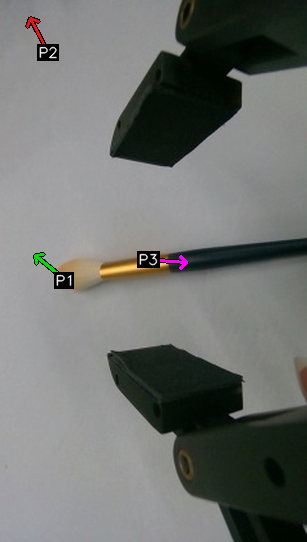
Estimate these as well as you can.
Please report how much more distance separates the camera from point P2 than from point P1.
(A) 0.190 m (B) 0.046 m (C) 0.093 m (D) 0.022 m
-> B
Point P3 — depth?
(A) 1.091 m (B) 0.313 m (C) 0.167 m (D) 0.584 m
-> C
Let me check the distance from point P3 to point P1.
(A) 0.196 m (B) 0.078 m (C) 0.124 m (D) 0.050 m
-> C
